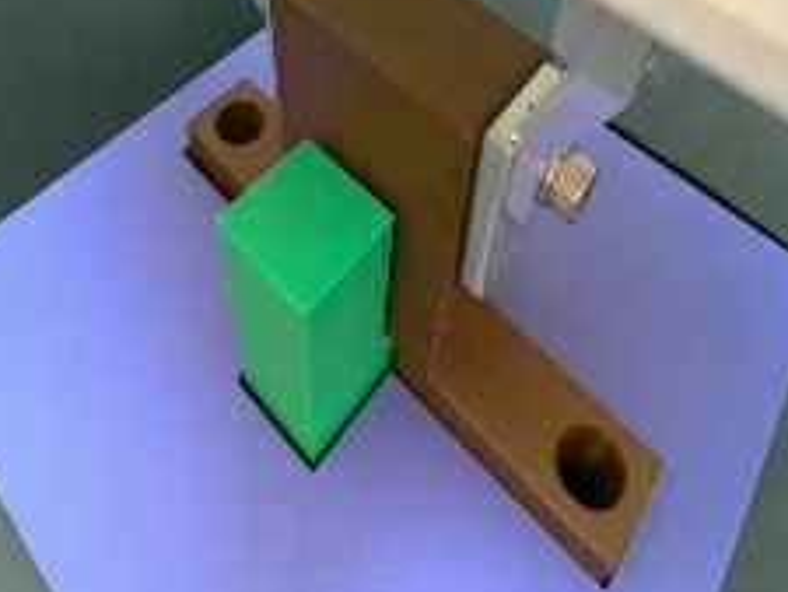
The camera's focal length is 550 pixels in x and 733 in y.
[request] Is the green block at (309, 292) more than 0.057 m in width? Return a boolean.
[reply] false
